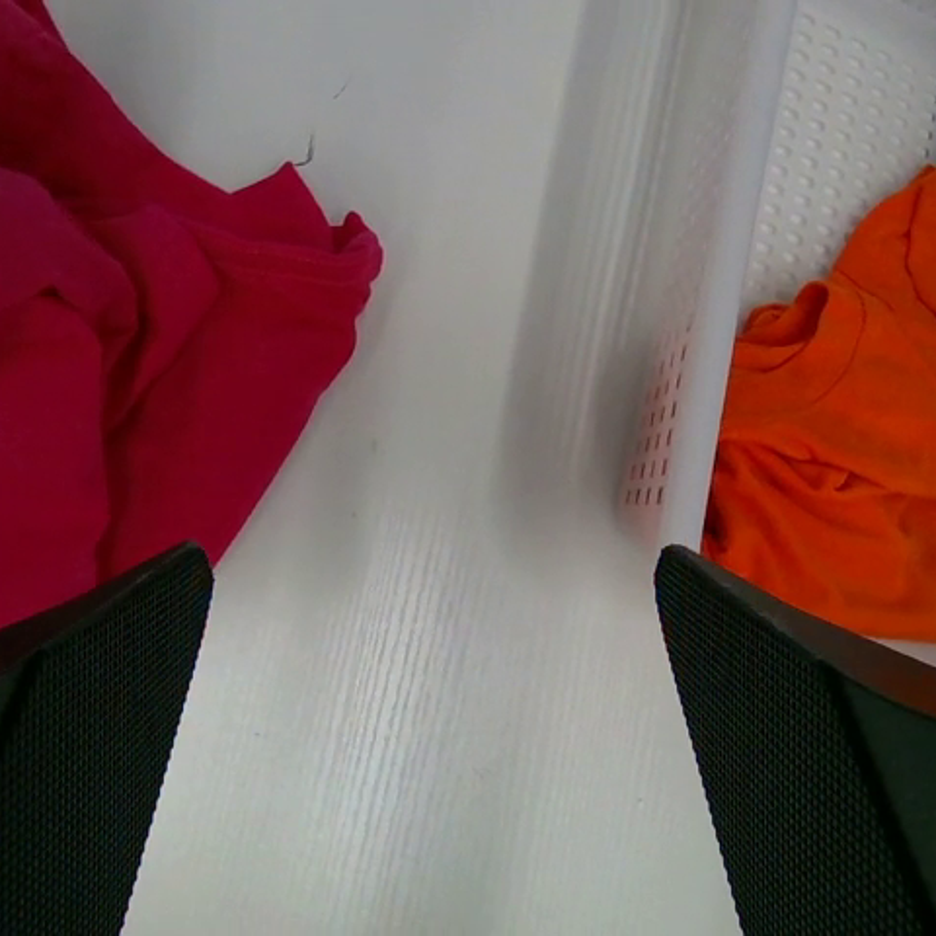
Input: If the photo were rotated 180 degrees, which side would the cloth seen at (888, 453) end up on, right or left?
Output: left
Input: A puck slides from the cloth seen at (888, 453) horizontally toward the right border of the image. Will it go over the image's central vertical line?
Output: no
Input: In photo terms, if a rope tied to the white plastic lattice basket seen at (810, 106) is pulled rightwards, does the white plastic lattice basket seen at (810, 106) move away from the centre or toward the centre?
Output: away from the centre
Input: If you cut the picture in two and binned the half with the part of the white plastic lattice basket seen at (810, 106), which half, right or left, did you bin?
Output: right
